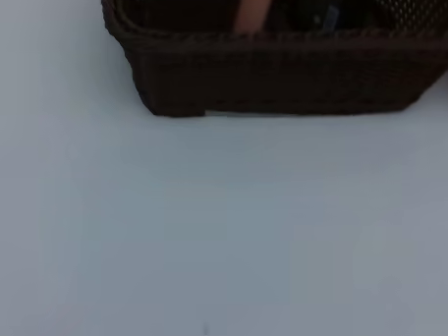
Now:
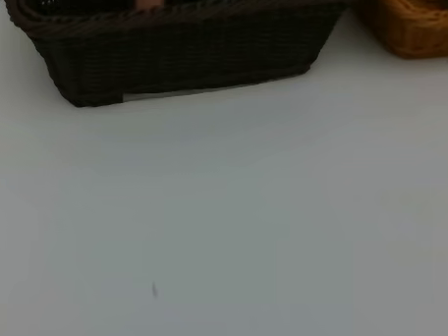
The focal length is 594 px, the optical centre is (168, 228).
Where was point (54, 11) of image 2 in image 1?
[146, 6]
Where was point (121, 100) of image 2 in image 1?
[202, 114]
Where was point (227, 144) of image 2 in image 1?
[308, 180]
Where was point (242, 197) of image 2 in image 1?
[317, 244]
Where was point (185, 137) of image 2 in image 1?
[264, 165]
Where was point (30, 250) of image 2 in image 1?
[91, 268]
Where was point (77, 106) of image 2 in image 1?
[154, 114]
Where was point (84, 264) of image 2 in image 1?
[144, 293]
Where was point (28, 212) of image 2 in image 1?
[93, 226]
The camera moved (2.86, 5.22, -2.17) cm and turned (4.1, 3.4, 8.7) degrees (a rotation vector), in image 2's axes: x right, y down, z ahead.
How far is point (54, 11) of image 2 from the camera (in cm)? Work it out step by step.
Match in image 1: (146, 6)
Lens distortion: small
With the camera's turn undone = (146, 6) rotated by (-4.1, -3.4, -8.7) degrees = (82, 60)
Parallax in y = 60 - 11 = 49 px
Pixels from centre = 60 - 228 = -168 px
Depth = (focal length * move down - pixels from centre * move ahead) / parallax = (594 * 5.22 - (-168) * (-2.17)) / 49 = (3100.68 - 364.56) / 49 = 2736.12 / 49 = 55.8 cm
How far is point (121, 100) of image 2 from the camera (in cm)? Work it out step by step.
Match in image 1: (202, 114)
Lens distortion: small
With the camera's turn undone = (202, 114) rotated by (-4.1, -3.4, -8.7) degrees = (152, 156)
Parallax in y = 156 - 100 = 56 px
Pixels from centre = 156 - 228 = -72 px
Depth = (focal length * move down - pixels from centre * move ahead) / parallax = (594 * 5.22 - (-72) * (-2.17)) / 56 = (3100.68 - 156.24) / 56 = 2944.44 / 56 = 52.6 cm
